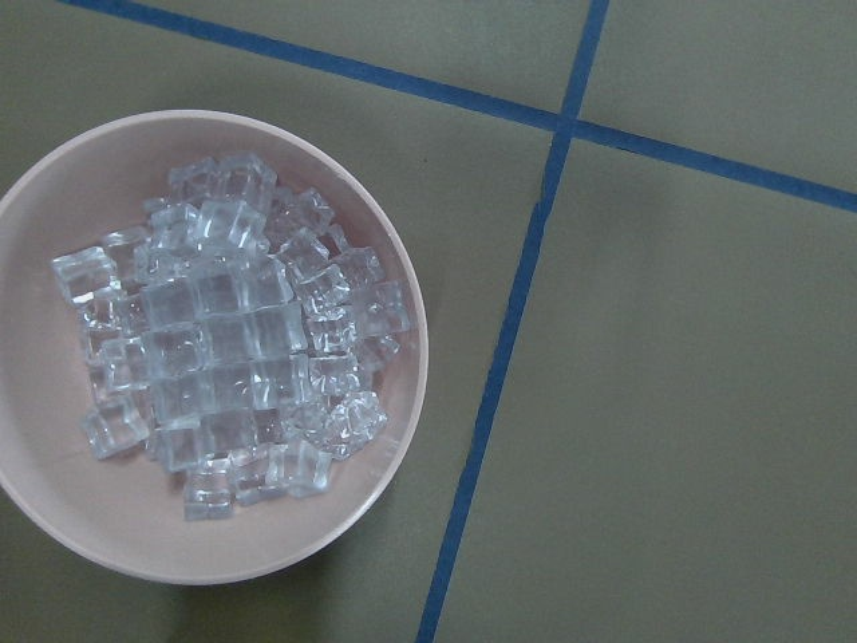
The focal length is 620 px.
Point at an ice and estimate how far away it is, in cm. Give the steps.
Location: (87, 271)
Edge pixels: (78, 252), (93, 292)
Apparent span = sqrt((93 - 78)^2 + (292 - 252)^2) = 43 px
True span: about 2.1 cm
Distance = focal length * true span / apparent span = 620 * 2.1 / 43 = 30.3 cm
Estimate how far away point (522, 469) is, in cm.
35.9
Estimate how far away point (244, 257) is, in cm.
29.1
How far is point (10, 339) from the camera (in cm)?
28.6
